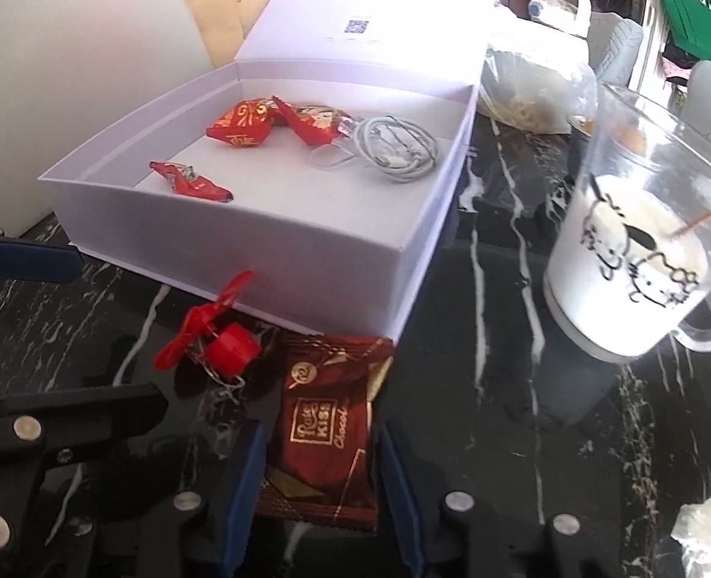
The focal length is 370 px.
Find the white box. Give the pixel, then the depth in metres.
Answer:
(323, 273), 0.126 metres

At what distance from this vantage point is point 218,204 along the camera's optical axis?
0.397ft

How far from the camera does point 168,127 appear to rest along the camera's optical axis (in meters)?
0.252

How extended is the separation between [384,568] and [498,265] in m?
0.157

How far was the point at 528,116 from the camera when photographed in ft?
1.059

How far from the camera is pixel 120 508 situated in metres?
0.099

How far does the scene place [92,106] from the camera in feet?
0.758

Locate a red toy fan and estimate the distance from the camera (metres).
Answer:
[215, 333], 0.128 metres

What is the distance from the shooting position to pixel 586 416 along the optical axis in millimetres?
133

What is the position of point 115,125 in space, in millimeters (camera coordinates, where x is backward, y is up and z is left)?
(-203, 123, 164)

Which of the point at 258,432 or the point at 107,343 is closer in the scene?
the point at 258,432

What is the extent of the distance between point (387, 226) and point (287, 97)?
0.650 feet

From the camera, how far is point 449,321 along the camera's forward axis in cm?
16.5

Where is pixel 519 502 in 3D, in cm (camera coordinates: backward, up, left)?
(-10.9, -7.5, -6.3)

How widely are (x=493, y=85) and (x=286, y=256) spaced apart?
0.313 m

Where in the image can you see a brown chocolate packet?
(326,438)

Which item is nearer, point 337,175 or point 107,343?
point 107,343

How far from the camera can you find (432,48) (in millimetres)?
255

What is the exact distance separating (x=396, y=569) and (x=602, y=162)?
0.162 meters

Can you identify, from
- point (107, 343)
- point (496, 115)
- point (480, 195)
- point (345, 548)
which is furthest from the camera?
point (496, 115)
